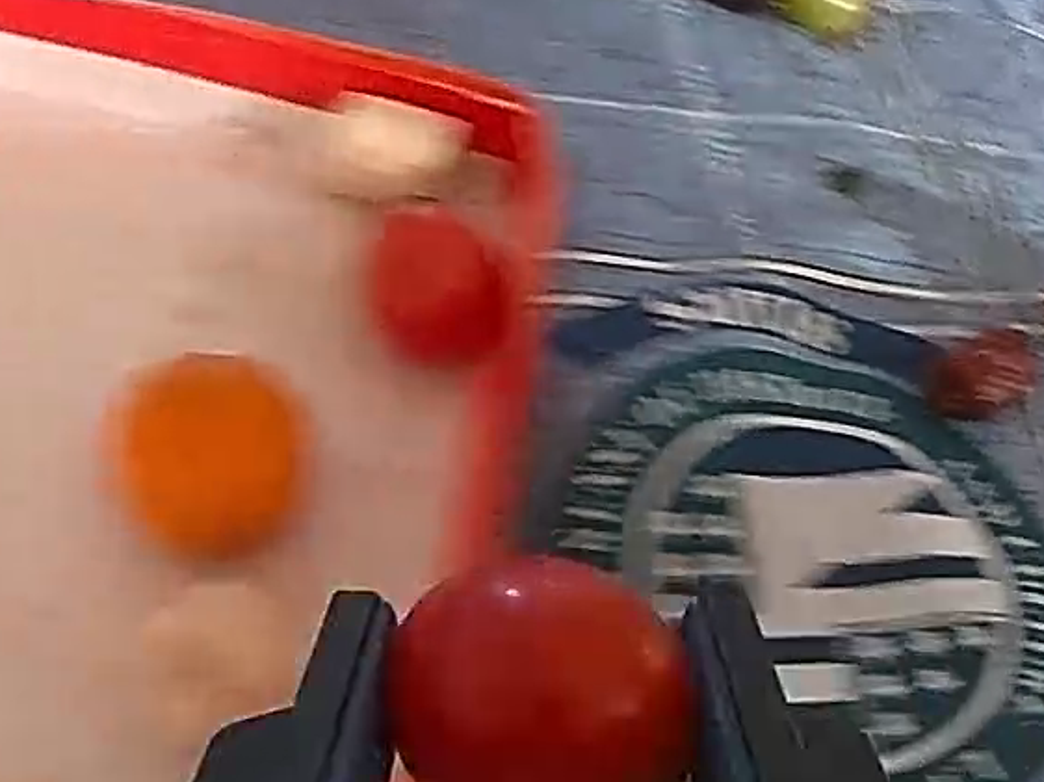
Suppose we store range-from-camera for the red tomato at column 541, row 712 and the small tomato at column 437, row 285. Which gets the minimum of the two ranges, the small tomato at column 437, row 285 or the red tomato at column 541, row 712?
The red tomato
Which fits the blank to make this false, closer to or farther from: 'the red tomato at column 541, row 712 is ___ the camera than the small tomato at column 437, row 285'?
Farther from
